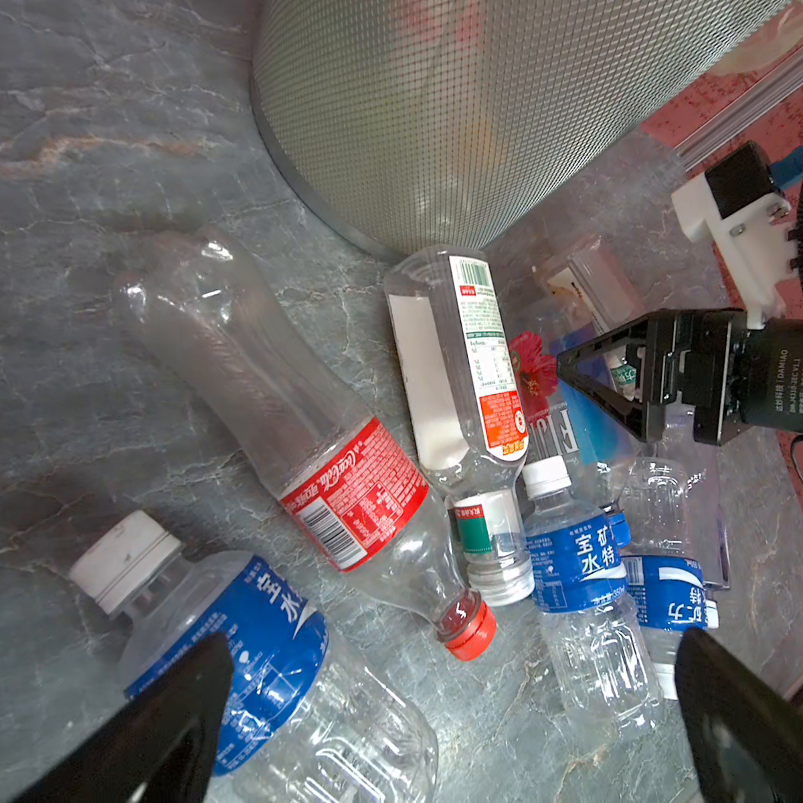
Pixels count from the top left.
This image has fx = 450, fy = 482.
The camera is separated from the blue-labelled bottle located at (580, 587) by 28 cm.
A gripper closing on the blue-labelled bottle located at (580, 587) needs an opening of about 5 cm.
